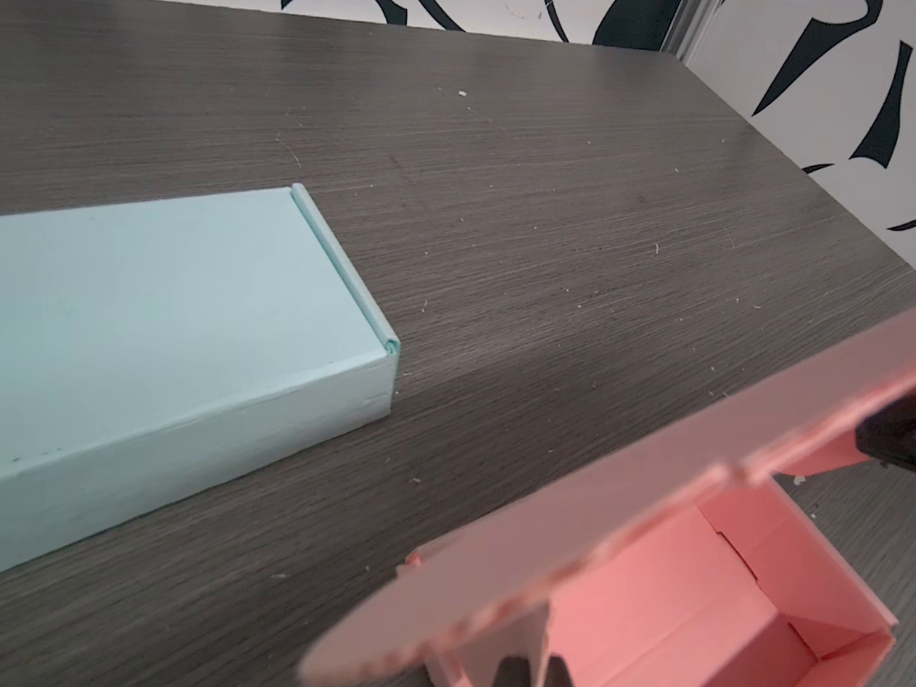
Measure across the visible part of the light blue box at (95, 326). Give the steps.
Real size ≈ 11.2 cm
Opposite edges: (83, 208), (116, 524)
Apparent size = √((116 − 83)² + (524 − 208)²) = 318 px
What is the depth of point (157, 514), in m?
0.176
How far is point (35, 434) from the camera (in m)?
0.140
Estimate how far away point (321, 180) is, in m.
0.302
